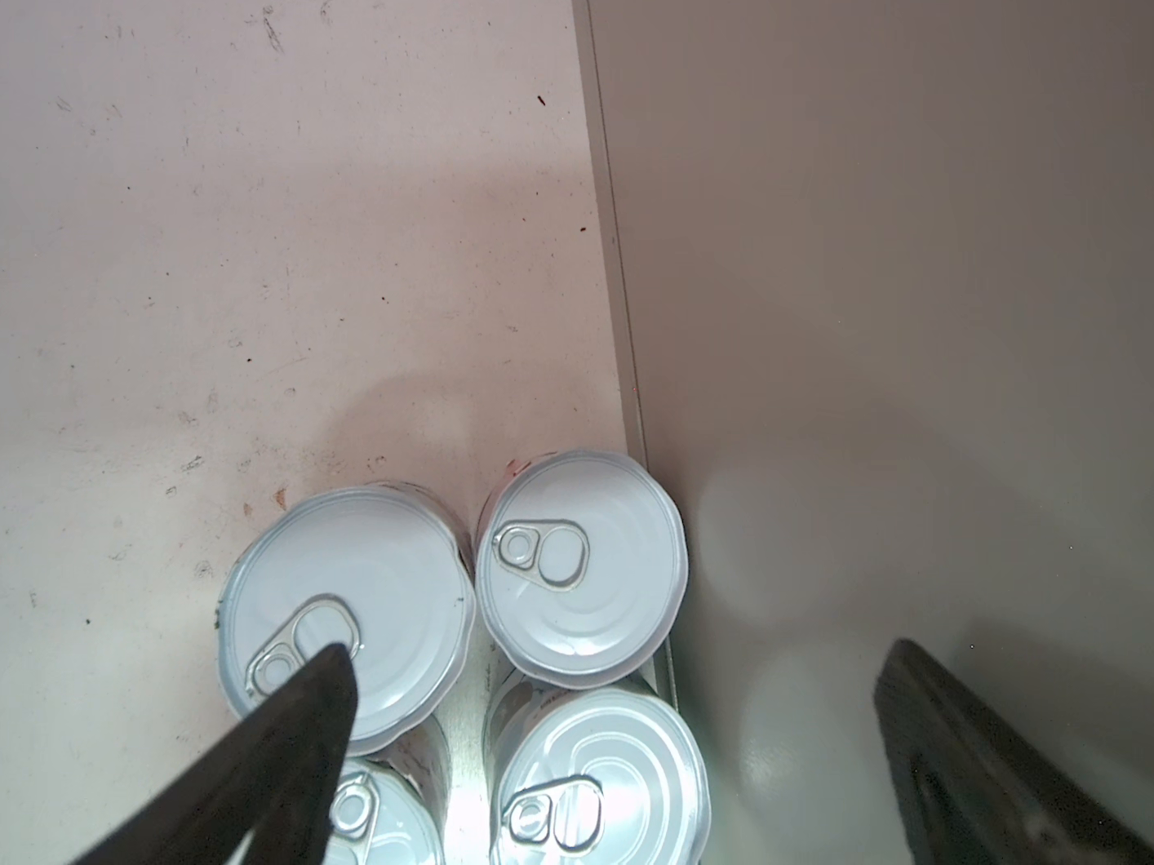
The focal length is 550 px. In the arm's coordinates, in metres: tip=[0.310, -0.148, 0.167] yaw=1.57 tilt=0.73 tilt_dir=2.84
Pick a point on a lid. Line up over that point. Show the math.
Lid: at (347, 614)
Where the gripper would land: (534, 593)
Error right in the image ~ -0.058 m
Error up in the image ~ -0.003 m
Image right, in the arm's axes = (cos(yaw), sin(yaw)) = (cos(1.57), sin(1.57)) = (0.001, 1.000)
Image up, in the arm's axes = (-sin(yaw), cos(yaw)) = (-1.000, 0.001)
Move = error right * image right + error up * image up = -0.058 * (0.001, 1.000) + (-0.003) * (-1.000, 0.001) = (0.003, -0.058) m
Target = tip + move = (0.310, -0.148) + (0.003, -0.058) = (0.313, -0.206) m
Length of the move = sqrt(0.003**2 + (-0.058)**2) = 0.058 m
Lined up already (within 0.02 m)? 0.058 >= 0.02, so no
